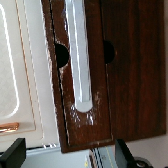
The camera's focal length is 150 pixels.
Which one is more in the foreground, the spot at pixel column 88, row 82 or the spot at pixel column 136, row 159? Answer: The spot at pixel column 136, row 159.
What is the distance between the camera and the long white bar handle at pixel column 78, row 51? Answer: Approximately 24.3 cm.
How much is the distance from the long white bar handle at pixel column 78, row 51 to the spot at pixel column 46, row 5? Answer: Approximately 8.9 cm.
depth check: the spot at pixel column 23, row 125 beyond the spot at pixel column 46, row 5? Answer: Yes.
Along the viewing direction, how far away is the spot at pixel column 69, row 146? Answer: Approximately 29.0 cm.
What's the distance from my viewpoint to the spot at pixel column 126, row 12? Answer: Approximately 26.1 cm.
